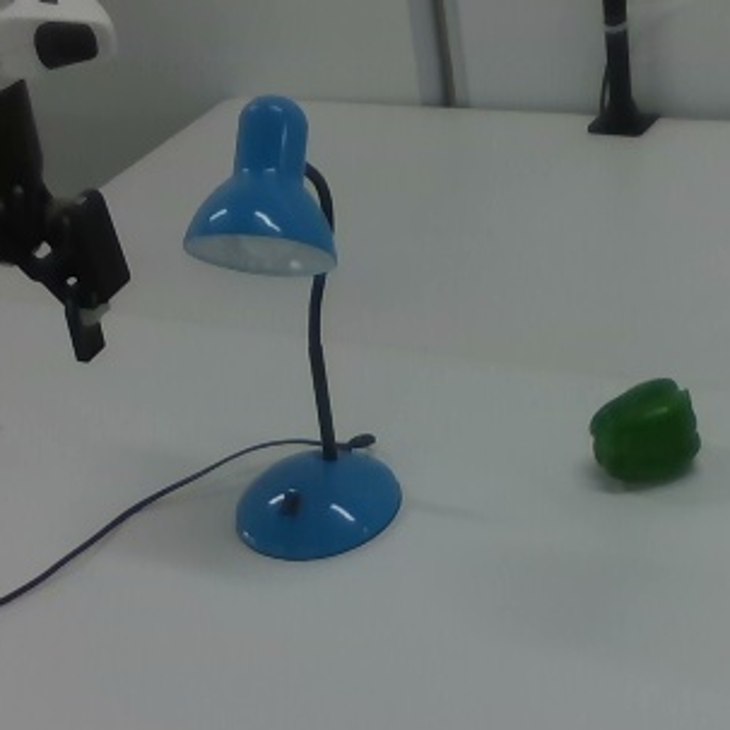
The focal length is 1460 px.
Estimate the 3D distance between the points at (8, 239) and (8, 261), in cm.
2.2
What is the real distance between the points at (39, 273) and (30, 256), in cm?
1.1
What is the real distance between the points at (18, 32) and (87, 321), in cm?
16.9
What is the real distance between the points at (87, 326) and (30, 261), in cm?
5.1
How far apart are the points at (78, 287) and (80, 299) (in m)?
0.007
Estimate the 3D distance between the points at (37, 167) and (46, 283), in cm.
6.5
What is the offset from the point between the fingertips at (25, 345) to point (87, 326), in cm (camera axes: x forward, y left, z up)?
-3.7, -4.7, 0.9
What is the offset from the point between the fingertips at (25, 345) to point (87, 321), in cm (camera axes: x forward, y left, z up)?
-3.9, -4.7, 1.2
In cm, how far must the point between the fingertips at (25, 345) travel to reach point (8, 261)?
6.8
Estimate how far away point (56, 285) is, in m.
0.83
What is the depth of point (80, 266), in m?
0.81
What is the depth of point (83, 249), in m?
0.80
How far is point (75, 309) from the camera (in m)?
0.83
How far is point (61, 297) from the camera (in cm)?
83.0
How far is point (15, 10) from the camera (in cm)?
74.9
